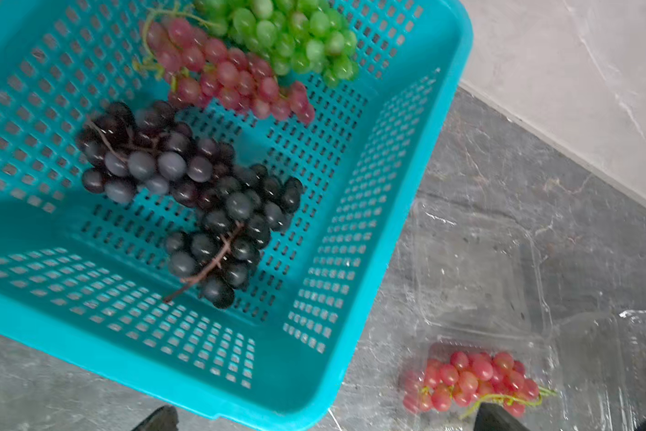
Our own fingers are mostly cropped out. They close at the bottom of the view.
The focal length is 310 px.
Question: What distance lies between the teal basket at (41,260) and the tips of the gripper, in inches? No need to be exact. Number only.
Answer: 9

